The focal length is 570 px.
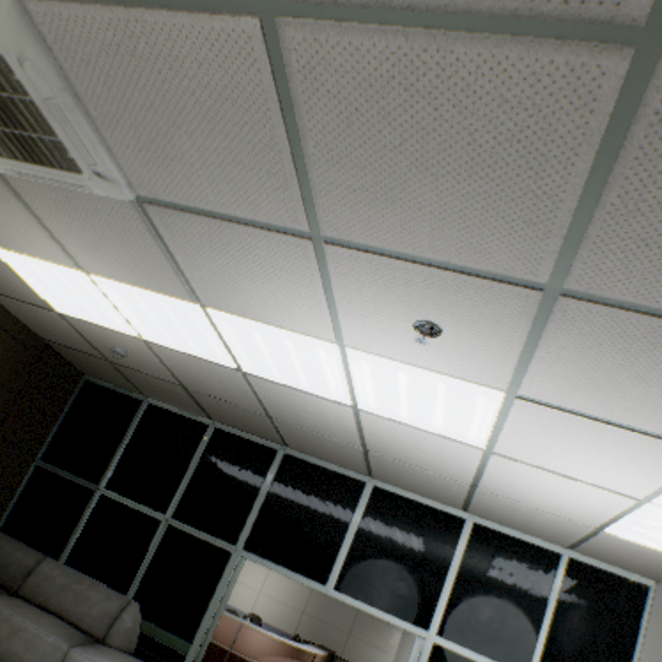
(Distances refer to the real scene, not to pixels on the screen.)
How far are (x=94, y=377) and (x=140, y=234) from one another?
4557mm

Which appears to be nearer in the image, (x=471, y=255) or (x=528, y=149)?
(x=528, y=149)

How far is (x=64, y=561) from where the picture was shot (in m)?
5.97

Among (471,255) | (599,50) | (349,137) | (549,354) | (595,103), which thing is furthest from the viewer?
(549,354)

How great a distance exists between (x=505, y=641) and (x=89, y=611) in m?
4.19

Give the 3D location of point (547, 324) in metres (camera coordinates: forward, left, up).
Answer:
(2.54, -0.91, 0.00)

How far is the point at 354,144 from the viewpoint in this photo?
82.0 inches

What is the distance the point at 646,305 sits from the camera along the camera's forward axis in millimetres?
2224

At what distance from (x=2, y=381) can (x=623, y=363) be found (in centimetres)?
596

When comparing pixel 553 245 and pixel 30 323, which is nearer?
pixel 553 245

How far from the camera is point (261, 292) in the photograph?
329cm

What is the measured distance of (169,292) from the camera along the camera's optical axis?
3792mm

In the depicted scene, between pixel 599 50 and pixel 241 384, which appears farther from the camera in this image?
pixel 241 384

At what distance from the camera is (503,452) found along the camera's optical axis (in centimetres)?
396

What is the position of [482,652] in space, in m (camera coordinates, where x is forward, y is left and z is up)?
(5.10, -1.42, -3.04)

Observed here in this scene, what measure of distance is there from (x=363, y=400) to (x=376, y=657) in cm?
843

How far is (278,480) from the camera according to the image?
6177 mm

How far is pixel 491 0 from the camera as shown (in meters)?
1.54

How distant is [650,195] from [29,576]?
21.4ft

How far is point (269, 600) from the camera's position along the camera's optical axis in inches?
432

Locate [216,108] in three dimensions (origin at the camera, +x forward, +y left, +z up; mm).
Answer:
(2178, 429, 789)

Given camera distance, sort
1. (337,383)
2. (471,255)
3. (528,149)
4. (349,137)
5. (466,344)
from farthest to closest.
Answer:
1. (337,383)
2. (466,344)
3. (471,255)
4. (349,137)
5. (528,149)

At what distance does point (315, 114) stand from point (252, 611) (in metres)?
11.1
